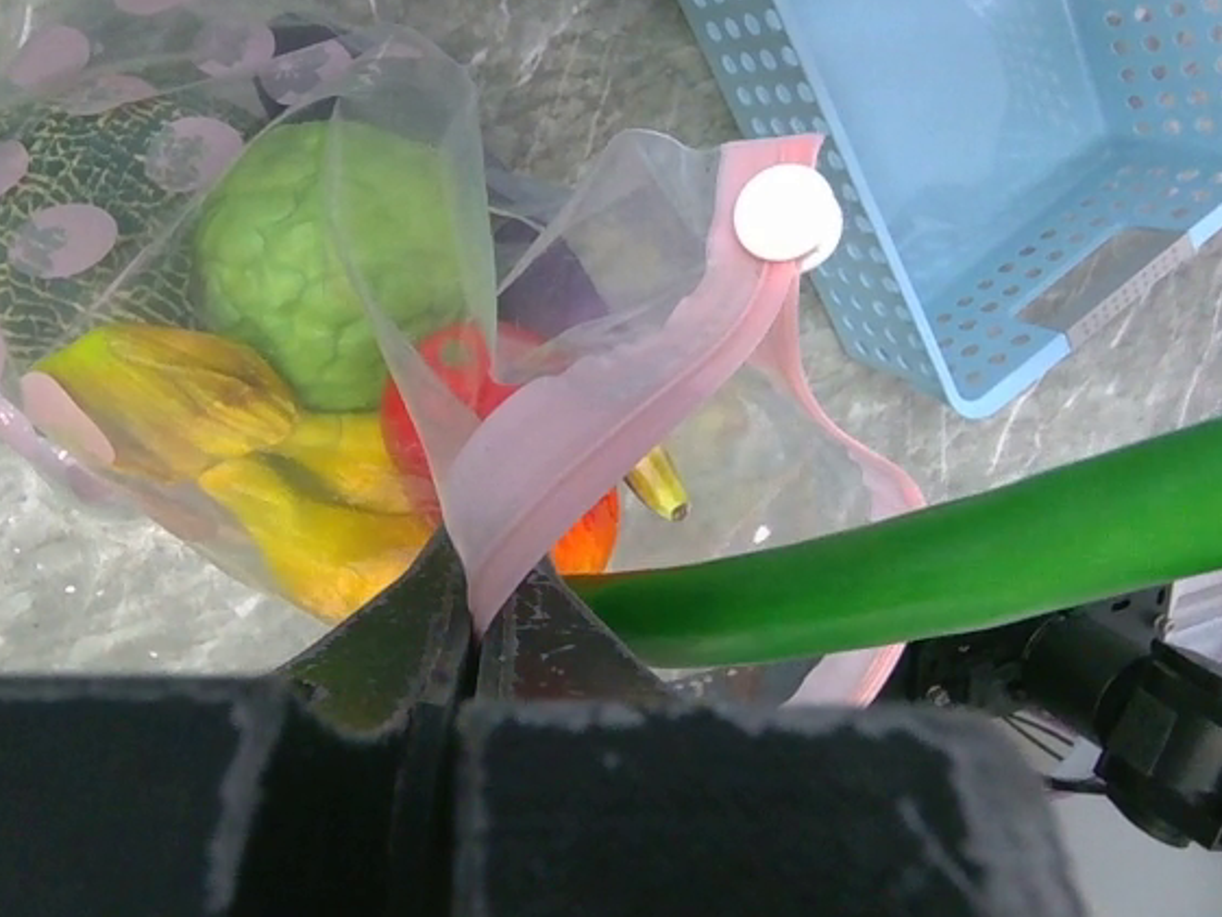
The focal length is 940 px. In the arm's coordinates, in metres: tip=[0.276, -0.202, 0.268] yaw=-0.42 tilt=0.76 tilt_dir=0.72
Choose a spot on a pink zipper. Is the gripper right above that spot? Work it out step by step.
Pink zipper: at (604, 425)
Spot straight below the gripper: (406, 431)
Offset right in the picture ≈ 0.007 m
Offset up in the picture ≈ 0.019 m
Picture right, in the arm's axes = (cos(yaw), sin(yaw)) = (cos(-0.42), sin(-0.42)) = (0.913, -0.408)
Picture up, in the arm's axes = (-sin(yaw), cos(yaw)) = (0.408, 0.913)
Move = offset right × picture right + offset up × picture up = 0.007 × (0.913, -0.408) + 0.019 × (0.408, 0.913) = (0.014, 0.014) m
Goal = tip + move = (0.276, -0.202) + (0.014, 0.014) = (0.290, -0.188) m
Length of the move = √(0.014² + 0.014²) = 0.01980 m
Lined up (within 0.02 m)? 0.01980 < 0.02, so yes
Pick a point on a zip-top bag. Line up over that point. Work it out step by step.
Zip-top bag: at (160, 9)
Spot straight below the gripper: (406, 431)
Offset right in the picture ≈ -0.041 m
Offset up in the picture ≈ 0.114 m
Picture right, in the arm's axes = (cos(yaw), sin(yaw)) = (cos(-0.42), sin(-0.42)) = (0.913, -0.408)
Picture up, in the arm's axes = (-sin(yaw), cos(yaw)) = (0.408, 0.913)
Move = offset right × picture right + offset up × picture up = -0.041 × (0.913, -0.408) + 0.114 × (0.408, 0.913) = (0.009, 0.121) m
Goal = tip + move = (0.276, -0.202) + (0.009, 0.121) = (0.285, -0.081) m
Length of the move = √(0.009² + 0.121²) = 0.121 m
Lined up already (within 0.02 m)? 0.121 ≥ 0.02, so no
